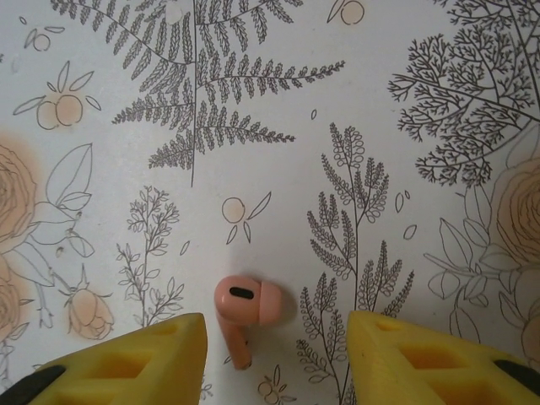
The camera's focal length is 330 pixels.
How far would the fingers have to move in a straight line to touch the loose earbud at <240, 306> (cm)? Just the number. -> 1.5
